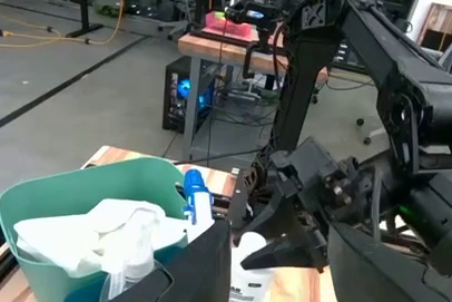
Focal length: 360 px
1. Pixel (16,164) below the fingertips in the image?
no
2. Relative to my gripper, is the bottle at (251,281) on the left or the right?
left
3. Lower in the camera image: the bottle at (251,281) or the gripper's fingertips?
the bottle at (251,281)
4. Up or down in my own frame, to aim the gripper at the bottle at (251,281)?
down
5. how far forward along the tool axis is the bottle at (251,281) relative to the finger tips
22.2 centimeters
